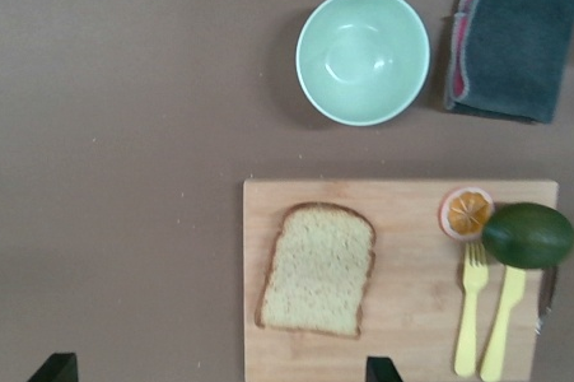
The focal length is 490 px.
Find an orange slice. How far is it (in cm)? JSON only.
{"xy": [466, 209], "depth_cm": 51.0}
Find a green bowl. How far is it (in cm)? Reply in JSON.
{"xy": [362, 52], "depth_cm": 47.6}
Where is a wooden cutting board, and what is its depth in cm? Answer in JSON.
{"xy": [413, 302], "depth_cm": 53.9}
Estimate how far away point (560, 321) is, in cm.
56.0
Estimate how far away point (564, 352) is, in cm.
56.9
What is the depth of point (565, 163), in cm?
51.8
